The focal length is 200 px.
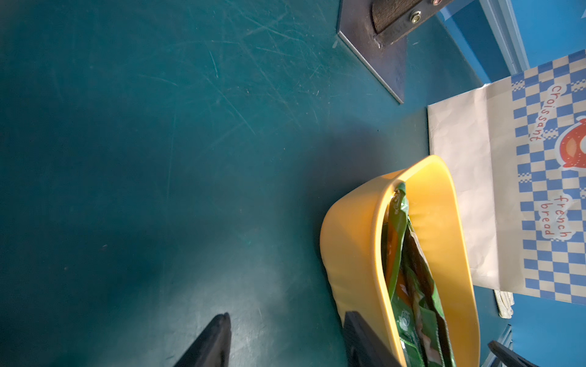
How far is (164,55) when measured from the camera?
0.390 feet

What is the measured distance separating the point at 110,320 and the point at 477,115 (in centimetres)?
43.5

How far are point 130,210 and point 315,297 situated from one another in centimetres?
14.7

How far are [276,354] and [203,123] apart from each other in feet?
0.53

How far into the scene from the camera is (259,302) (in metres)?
0.15

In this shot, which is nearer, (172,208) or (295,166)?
(172,208)

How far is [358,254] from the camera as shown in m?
0.13

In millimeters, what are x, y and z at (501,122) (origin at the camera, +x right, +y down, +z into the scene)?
(284, -92, 274)

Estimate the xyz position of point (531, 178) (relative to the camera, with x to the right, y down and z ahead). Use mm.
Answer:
(298, -20, 252)

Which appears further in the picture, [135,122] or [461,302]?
[461,302]

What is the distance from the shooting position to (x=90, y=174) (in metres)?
0.10

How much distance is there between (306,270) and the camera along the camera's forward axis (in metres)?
0.17

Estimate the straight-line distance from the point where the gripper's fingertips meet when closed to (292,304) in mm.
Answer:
74

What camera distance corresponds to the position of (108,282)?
100 mm

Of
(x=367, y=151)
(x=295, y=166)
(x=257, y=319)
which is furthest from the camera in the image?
(x=367, y=151)

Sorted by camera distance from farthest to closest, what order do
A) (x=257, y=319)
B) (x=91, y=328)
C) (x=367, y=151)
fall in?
1. (x=367, y=151)
2. (x=257, y=319)
3. (x=91, y=328)

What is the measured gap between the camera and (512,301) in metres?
0.56

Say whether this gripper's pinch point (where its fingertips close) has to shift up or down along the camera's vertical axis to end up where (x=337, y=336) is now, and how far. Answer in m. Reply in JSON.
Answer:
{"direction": "down", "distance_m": 0.071}

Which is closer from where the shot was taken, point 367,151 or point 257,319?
point 257,319

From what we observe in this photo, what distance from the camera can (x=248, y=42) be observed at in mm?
150

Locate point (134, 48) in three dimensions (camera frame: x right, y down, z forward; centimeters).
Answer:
(-8.4, -7.4, 11.1)

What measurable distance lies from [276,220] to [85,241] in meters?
0.11

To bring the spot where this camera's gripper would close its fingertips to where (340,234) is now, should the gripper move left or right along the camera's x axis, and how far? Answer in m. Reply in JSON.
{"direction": "right", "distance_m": 0.037}

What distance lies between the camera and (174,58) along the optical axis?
122 mm

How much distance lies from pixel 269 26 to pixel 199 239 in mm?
159

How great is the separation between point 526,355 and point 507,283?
1.836 ft

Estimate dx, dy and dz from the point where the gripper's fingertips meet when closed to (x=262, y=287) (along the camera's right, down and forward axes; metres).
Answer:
(-0.019, 0.012, 0.053)
